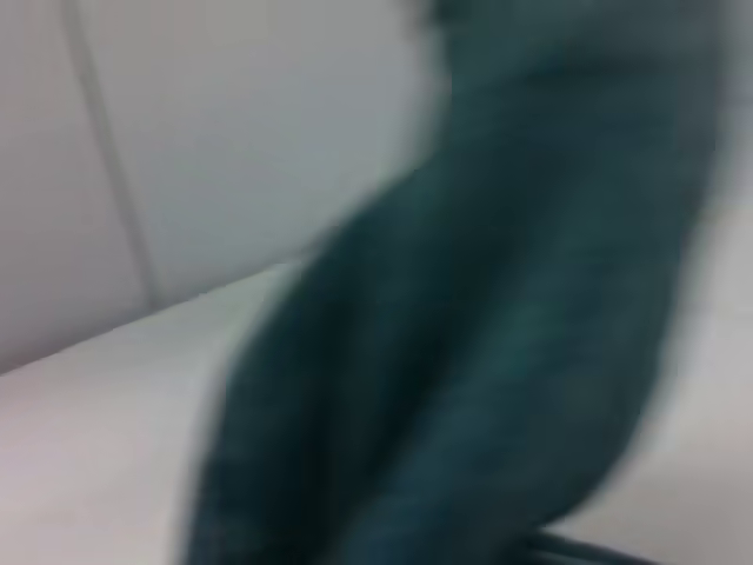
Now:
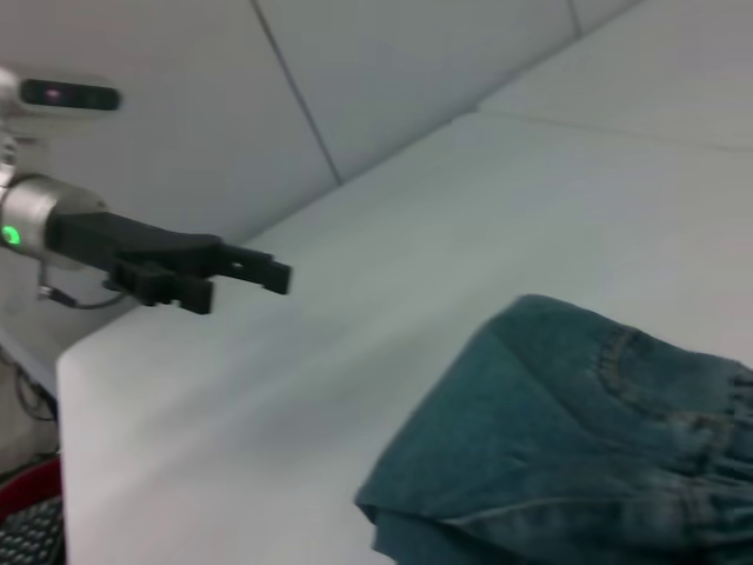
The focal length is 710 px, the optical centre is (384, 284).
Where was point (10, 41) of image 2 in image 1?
out of view
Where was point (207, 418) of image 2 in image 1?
out of view
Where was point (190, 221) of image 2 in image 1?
out of view
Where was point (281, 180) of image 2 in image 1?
[64, 294]
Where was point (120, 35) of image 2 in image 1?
out of view
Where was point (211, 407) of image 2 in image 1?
out of view
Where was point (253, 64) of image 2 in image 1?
[55, 122]
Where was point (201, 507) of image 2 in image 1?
out of view
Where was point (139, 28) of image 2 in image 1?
out of view
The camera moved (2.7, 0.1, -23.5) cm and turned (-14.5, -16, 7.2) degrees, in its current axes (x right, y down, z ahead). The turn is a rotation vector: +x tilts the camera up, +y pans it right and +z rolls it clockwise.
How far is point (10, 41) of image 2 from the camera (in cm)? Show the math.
In image 1: out of view, so can't triangulate
Depth by eye ≈ 68.9 cm
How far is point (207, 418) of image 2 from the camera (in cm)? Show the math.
In image 1: out of view, so can't triangulate
Depth by eye ≈ 57.2 cm
